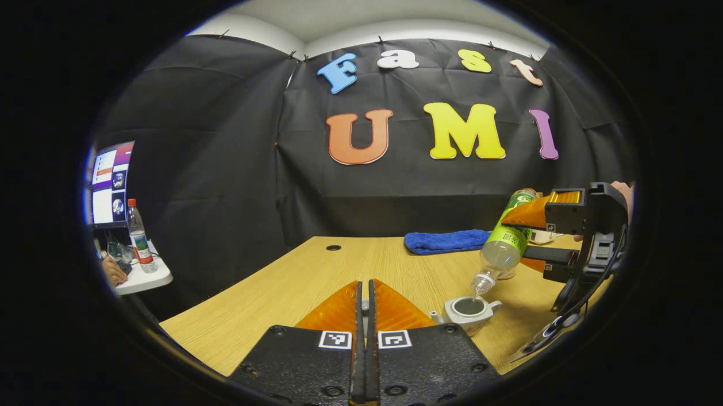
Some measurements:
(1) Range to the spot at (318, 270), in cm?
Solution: By my estimate, the spot at (318, 270) is 43.0 centimetres from the camera.
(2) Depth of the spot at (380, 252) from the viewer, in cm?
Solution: In this image, the depth of the spot at (380, 252) is roughly 55.7 centimetres.
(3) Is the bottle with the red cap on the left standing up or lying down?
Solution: Standing upright
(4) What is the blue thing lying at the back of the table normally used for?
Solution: Drying or wiping things
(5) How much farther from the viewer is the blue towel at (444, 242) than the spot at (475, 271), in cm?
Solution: Relative to the camera, the blue towel at (444, 242) is deeper than the spot at (475, 271) by 19.0 centimetres.
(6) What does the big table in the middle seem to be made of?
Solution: Wood, or a wood-look laminate
